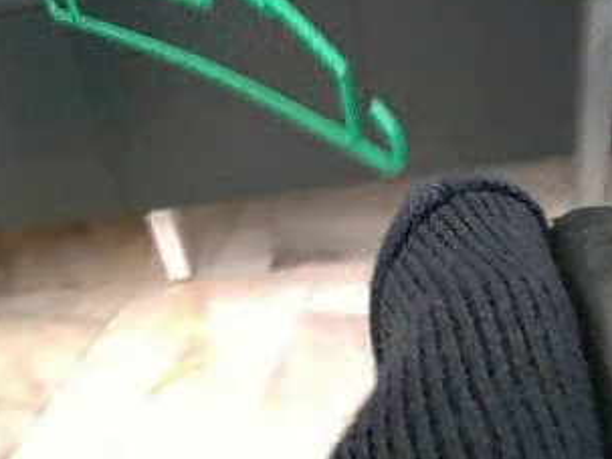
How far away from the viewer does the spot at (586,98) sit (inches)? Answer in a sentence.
The spot at (586,98) is at a depth of 20.4 in.

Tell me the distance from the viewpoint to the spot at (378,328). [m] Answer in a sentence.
The spot at (378,328) appears at a camera distance of 0.080 m.

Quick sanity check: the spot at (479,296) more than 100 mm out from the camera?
No.

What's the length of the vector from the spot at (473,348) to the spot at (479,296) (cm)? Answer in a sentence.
The distance of the spot at (473,348) from the spot at (479,296) is about 0.6 cm.

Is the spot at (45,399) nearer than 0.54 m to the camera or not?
No.

